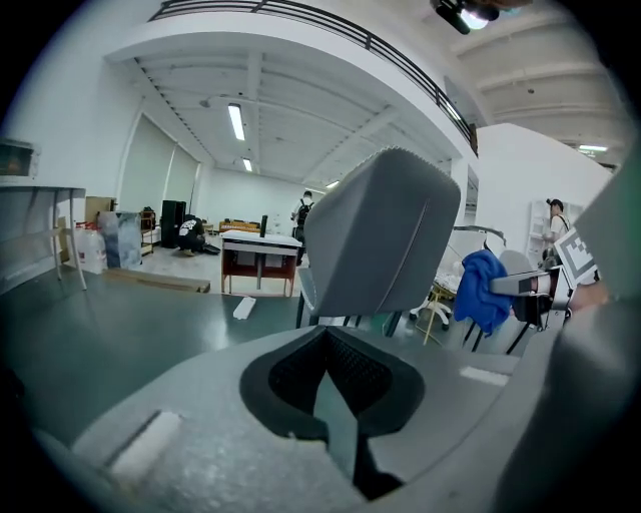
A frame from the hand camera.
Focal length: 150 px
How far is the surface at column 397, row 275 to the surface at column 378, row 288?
about 2.3 in

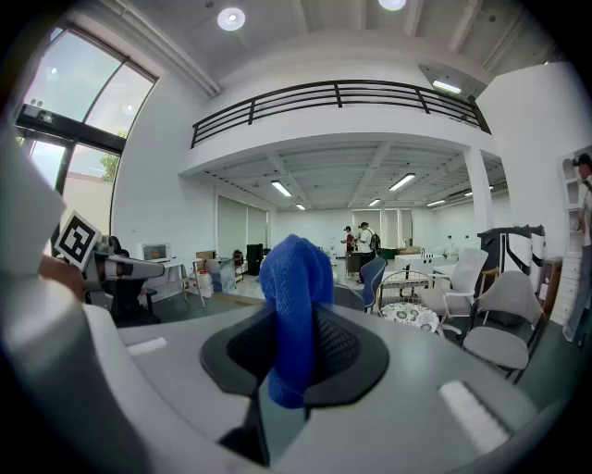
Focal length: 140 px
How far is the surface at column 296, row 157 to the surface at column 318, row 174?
about 40.1 in

